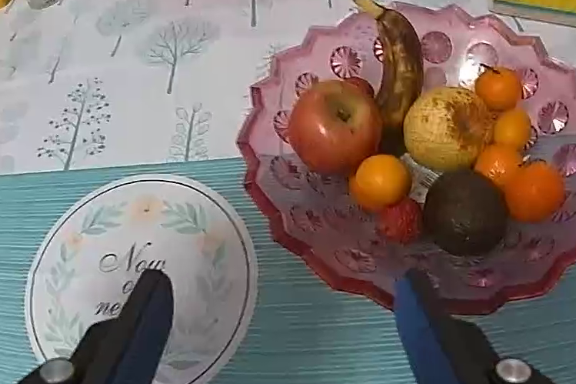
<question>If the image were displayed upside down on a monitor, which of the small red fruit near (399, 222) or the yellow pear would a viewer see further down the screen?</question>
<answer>the yellow pear</answer>
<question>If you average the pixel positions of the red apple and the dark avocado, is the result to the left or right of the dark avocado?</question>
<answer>left</answer>
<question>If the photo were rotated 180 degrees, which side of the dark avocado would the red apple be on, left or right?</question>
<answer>right</answer>
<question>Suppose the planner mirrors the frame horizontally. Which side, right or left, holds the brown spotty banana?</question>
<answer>left</answer>
